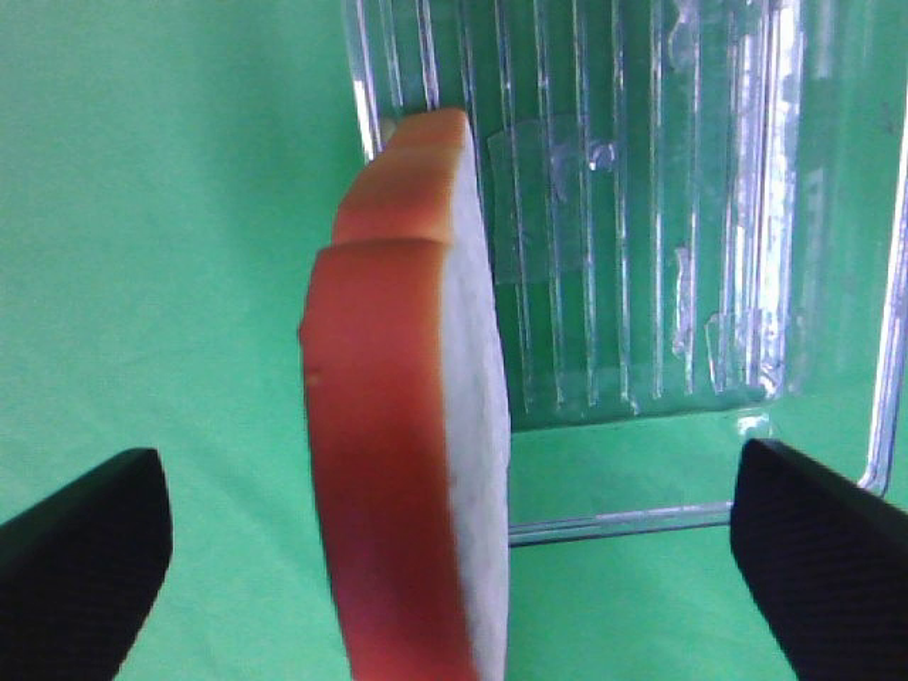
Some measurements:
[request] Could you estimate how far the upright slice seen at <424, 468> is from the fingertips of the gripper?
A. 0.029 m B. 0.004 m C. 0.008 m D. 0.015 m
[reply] A
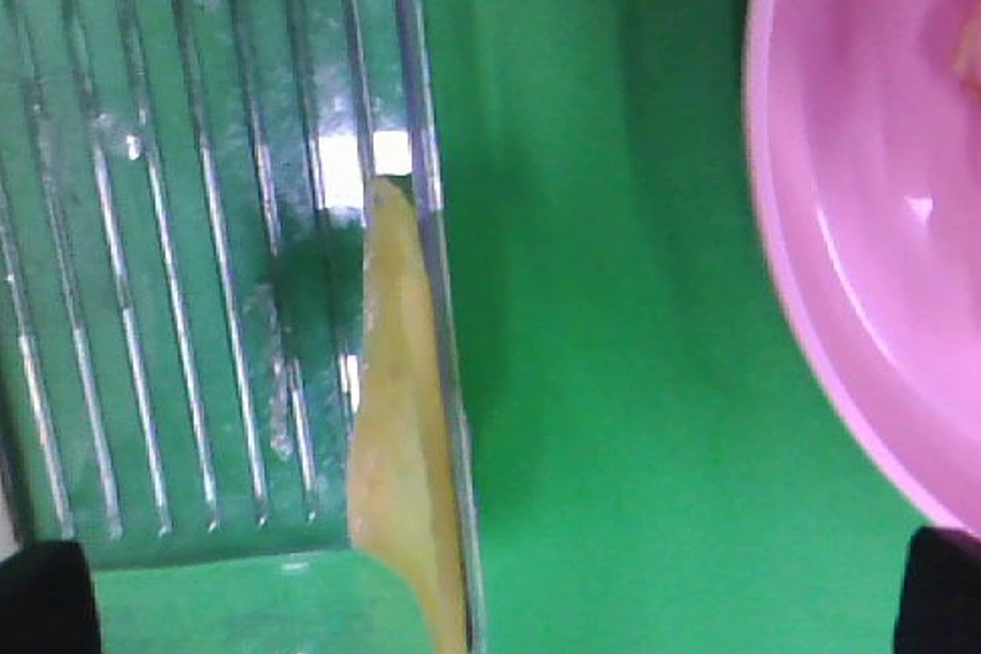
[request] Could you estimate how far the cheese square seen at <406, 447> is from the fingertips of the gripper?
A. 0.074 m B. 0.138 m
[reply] A
